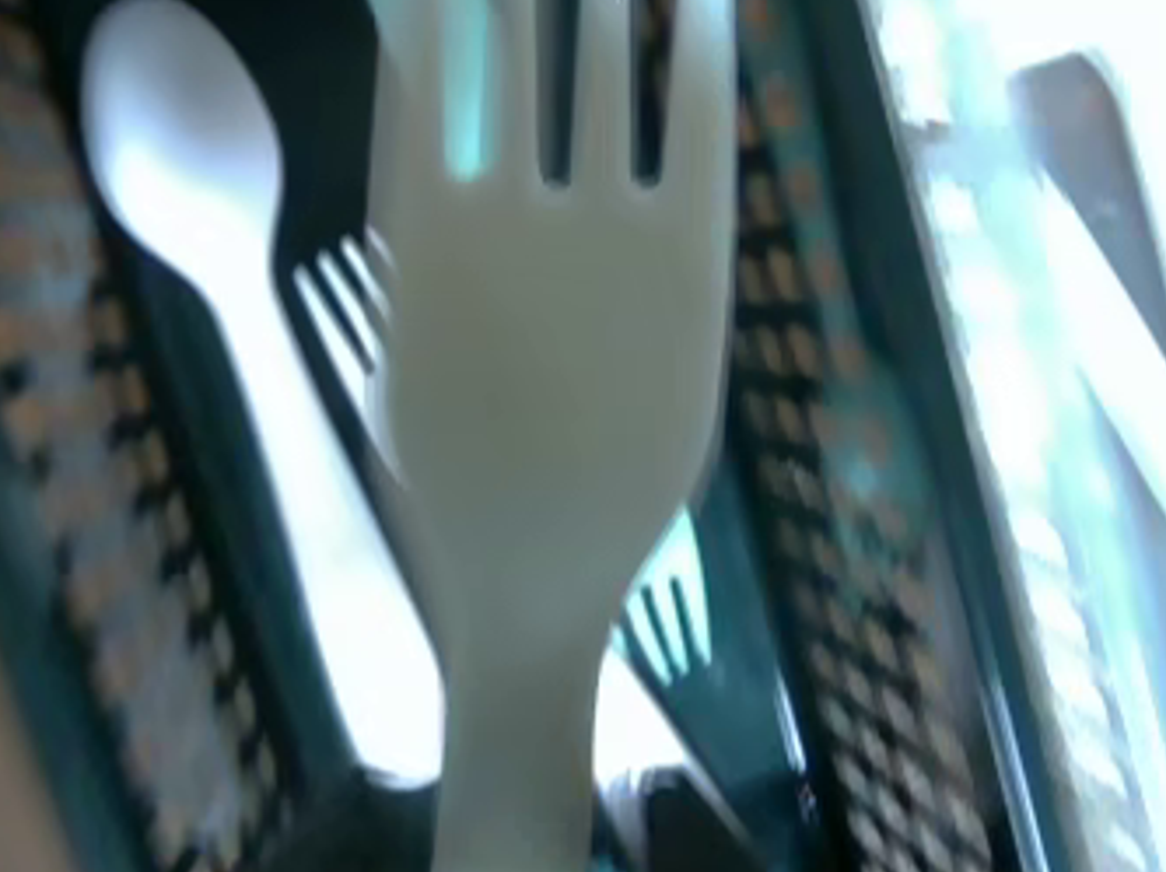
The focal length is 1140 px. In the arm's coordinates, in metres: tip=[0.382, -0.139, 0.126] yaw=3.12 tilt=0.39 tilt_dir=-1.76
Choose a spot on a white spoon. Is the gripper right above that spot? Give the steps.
White spoon: at (208, 176)
Spot straight below the gripper: (443, 540)
Gap right in the picture ≈ -0.043 m
Gap up in the picture ≈ 0.069 m
Picture right, in the arm's axes = (cos(yaw), sin(yaw)) = (cos(3.12), sin(3.12)) = (-1.000, 0.022)
Picture up, in the arm's axes = (-sin(yaw), cos(yaw)) = (-0.022, -1.000)
Move = gap right · picture right + gap up · picture up = -0.043 · (-1.000, 0.022) + 0.069 · (-0.022, -1.000) = (0.041, -0.070) m
New position = tip + move = (0.382, -0.139) + (0.041, -0.070) = (0.423, -0.209) m
Length of the move = √(0.041² + (-0.070)²) = 0.081 m
Lined up (within 0.02 m)? 0.081 ≥ 0.02, so no
